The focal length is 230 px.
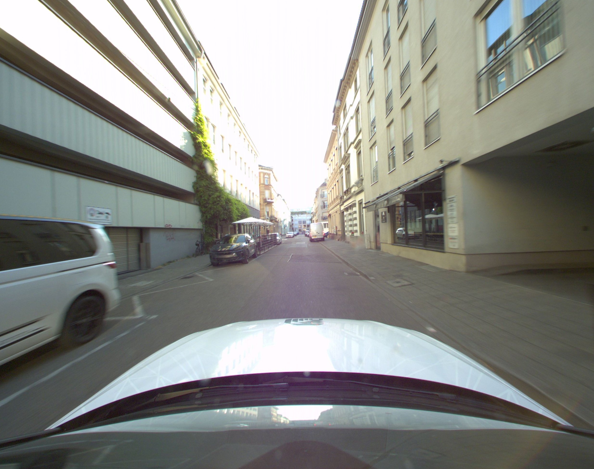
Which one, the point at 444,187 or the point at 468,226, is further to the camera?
the point at 444,187

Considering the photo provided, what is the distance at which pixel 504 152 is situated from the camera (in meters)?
5.39

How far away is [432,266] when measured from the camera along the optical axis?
8.11m

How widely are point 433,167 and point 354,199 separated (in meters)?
12.0

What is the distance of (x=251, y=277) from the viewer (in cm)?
840

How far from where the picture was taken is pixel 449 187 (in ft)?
22.9

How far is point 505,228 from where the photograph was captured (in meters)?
6.43

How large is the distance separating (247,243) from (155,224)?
4507 millimetres

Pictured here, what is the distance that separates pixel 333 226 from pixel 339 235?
5.99 meters

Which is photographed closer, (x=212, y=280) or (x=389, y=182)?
(x=212, y=280)

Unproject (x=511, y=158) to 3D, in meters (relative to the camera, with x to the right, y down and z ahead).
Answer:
(5.99, -2.11, 6.39)

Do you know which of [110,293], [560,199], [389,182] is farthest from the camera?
[389,182]

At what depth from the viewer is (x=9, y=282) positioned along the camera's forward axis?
2.66 m

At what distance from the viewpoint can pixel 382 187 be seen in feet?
42.0

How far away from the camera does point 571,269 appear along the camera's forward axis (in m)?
5.75

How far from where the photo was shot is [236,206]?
18948 millimetres

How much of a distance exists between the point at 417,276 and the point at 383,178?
709 cm

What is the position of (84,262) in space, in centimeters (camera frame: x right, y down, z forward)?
(-328, 43, 366)

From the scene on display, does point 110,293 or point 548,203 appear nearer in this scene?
point 110,293

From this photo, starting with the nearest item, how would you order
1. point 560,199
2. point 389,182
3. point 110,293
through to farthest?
point 110,293, point 560,199, point 389,182

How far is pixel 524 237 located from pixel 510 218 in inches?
25.1

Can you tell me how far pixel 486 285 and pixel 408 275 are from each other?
2.20 m

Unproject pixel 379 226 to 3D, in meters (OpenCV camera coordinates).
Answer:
(4.83, -0.45, 13.55)
